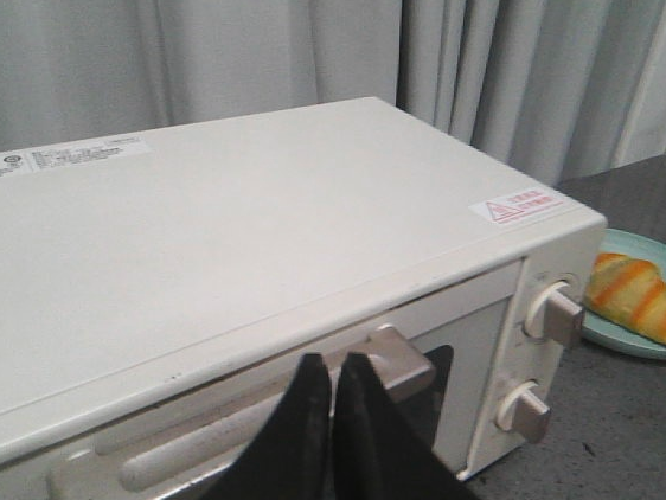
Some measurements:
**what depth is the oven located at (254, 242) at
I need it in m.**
0.255 meters

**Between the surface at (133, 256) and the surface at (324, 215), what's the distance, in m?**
0.088 meters

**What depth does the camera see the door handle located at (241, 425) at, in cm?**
19.6 centimeters

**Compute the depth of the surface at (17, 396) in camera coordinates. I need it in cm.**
17.8 centimeters

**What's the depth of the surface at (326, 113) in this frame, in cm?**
39.0 centimeters

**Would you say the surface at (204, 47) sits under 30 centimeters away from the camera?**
No

